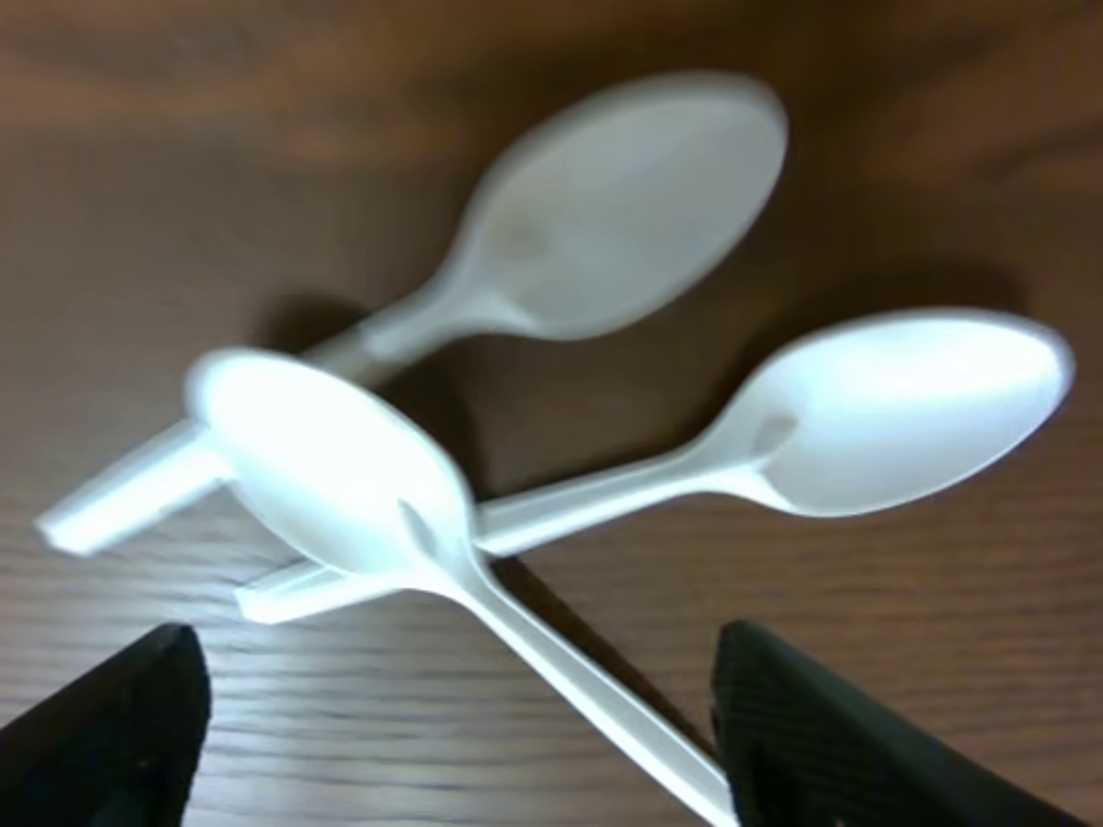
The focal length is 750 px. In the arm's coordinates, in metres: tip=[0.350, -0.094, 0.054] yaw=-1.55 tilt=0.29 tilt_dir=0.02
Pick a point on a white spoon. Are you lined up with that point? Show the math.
White spoon: pixel (348, 481)
Going straight down, the gripper lands at: (447, 532)
Offset right in the image: about -0.021 m
Offset up in the image: about 0.011 m
Image right, in the arm's axes = (cos(yaw), sin(yaw)) = (cos(-1.55), sin(-1.55)) = (0.021, -1.000)
Image up, in the arm's axes = (-sin(yaw), cos(yaw)) = (1.000, 0.021)
Move = offset right * image right + offset up * image up = -0.021 * (0.021, -1.000) + 0.011 * (1.000, 0.021) = (0.011, 0.021) m
Target = tip + move = (0.350, -0.094) + (0.011, 0.021) = (0.361, -0.073) m
Distance to move = sqrt(0.011^2 + 0.021^2) = 0.024 m
Lined up (within 0.02 m)? 0.024 >= 0.02, so no
